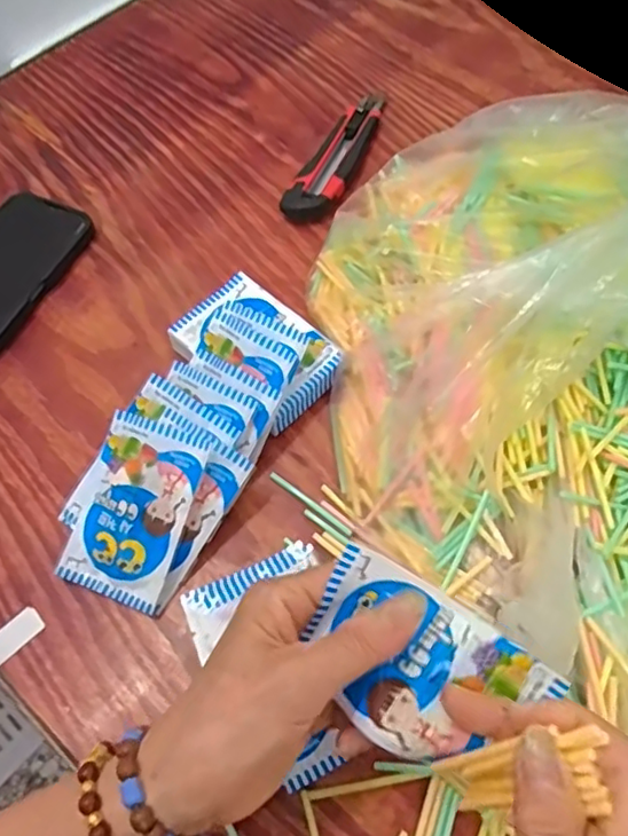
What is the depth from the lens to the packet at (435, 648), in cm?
27.5
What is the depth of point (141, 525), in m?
0.392
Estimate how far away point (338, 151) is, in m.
0.554
